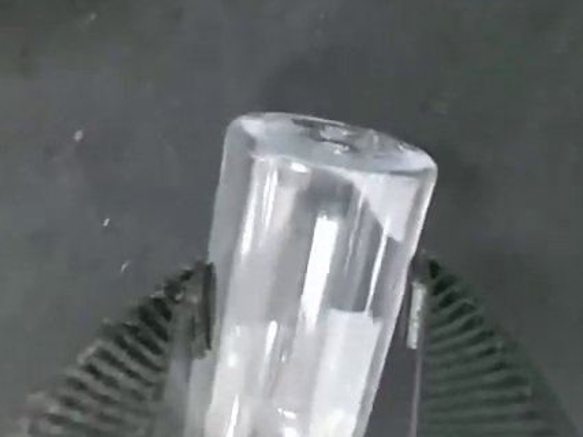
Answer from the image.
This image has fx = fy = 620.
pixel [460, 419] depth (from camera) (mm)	89
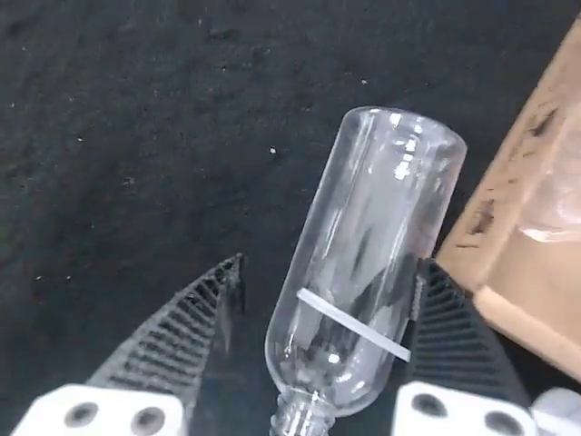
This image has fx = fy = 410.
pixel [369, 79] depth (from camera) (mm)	161
